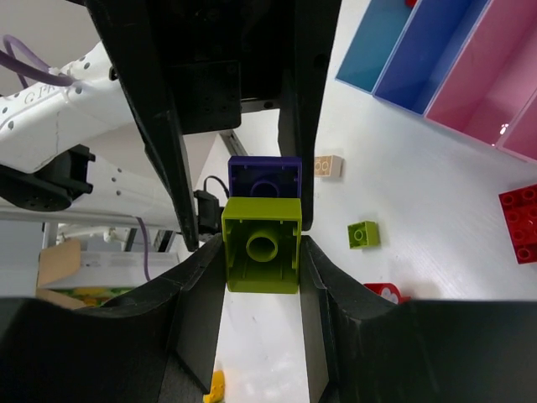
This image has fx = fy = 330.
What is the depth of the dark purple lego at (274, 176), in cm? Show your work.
True span ~ 3.1 cm
Edge pixels: (229, 176), (300, 177)
Span in pixels = sqrt((300 - 229)**2 + (177 - 176)**2) = 71 px
Depth = focal length * true span / span in pixels = 330 * 3.1 / 71 = 14.4 cm
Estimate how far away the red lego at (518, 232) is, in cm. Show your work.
True span ~ 6.3 cm
Edge pixels: (518, 189), (518, 262)
Span in pixels = 262 - 189 = 73 px
Depth = focal length * true span / span in pixels = 330 * 6.3 / 73 = 28.5 cm
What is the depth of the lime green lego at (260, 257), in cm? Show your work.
True span ~ 4.0 cm
Edge pixels: (260, 292), (262, 198)
Span in pixels = sqrt((262 - 260)**2 + (292 - 198)**2) = 94 px
Depth = focal length * true span / span in pixels = 330 * 4.0 / 94 = 14.0 cm
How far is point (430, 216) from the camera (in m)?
0.367
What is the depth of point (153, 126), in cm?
14.0
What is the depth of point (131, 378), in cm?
5.8
